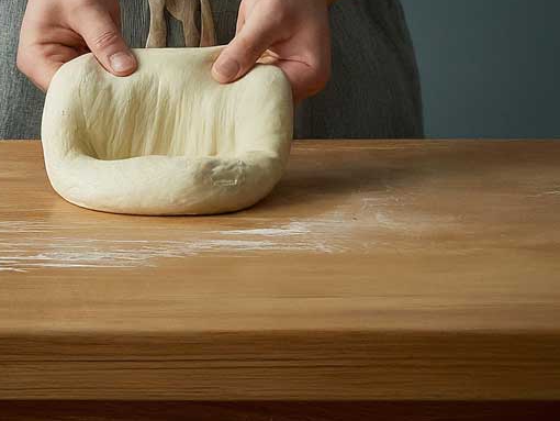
**Question:** Tell me how far into the scene the raw bread dough located at <165, 135> sits, measured from the camera.
**Answer:** 1.38 m

**Question:** How far back from the lens is the spot at <310, 170>?
**Answer:** 1.40 m

**Question:** How much farther into the scene does the spot at <132, 85> lie than the spot at <103, 297>?
**Answer:** 0.26 m

**Question:** Work out how far the raw bread dough located at <165, 135> is from the spot at <132, 85>.
**Answer:** 0.06 m

**Question:** Please determine how far apart the spot at <310, 170> and the spot at <103, 297> are.
**Answer:** 0.34 m

**Question:** Depth to the spot at <216, 195>, please.
**Answer:** 1.27 m

